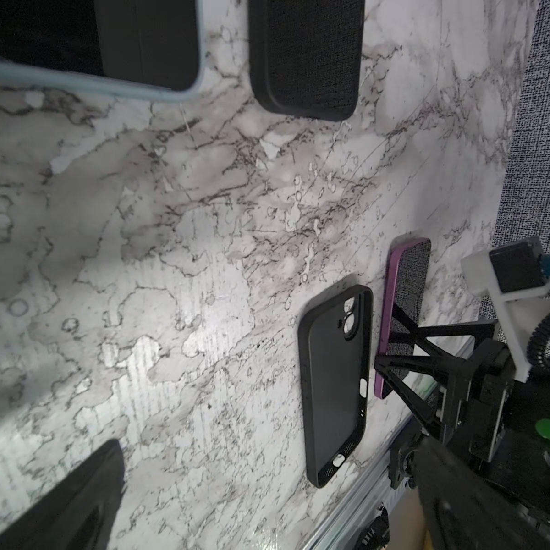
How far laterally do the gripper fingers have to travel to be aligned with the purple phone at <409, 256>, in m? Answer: 0.132 meters to the right
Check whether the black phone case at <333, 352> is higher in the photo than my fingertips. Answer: yes
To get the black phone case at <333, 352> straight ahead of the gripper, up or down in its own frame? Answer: down
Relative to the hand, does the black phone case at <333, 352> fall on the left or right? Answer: right
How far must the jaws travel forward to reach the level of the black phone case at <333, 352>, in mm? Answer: about 120 millimeters
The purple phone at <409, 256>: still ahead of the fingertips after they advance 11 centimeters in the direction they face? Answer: yes
